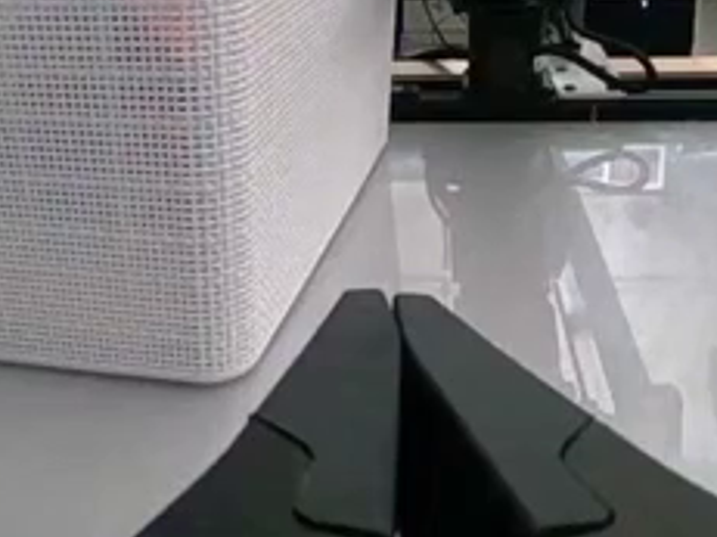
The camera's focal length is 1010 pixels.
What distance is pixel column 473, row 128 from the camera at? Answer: 70.0 centimetres.
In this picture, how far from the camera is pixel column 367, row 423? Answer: It's about 7.5 centimetres away.
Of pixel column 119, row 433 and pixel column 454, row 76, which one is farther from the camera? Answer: Looks like pixel column 454, row 76.
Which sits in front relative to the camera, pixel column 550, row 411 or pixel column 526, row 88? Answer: The nearer one is pixel column 550, row 411.
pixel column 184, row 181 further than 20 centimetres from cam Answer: yep
